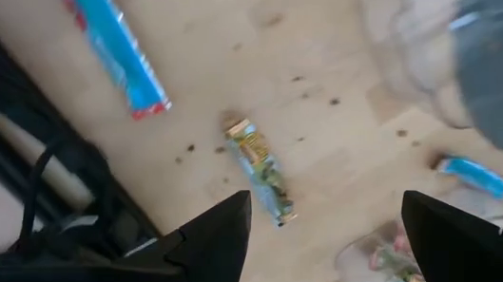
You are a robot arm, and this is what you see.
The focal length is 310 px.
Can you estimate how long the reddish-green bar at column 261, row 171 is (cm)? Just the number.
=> 14.7
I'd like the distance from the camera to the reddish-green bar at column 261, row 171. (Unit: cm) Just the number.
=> 34.2
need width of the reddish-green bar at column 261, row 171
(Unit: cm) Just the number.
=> 3.5
